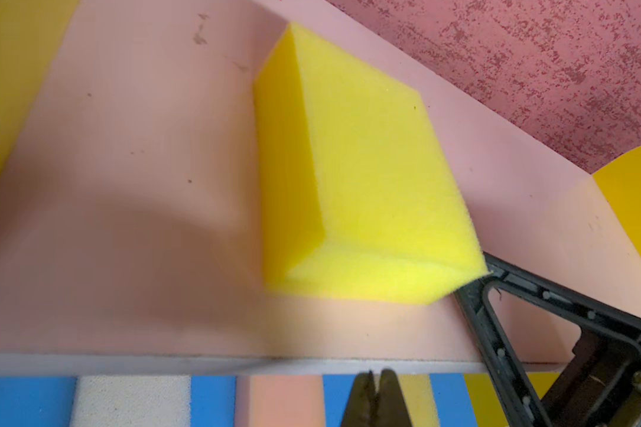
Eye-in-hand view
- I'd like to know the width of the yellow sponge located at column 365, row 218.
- The yellow sponge located at column 365, row 218: about 2.8 inches.
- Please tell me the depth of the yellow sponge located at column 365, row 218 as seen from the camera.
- 4.3 inches.
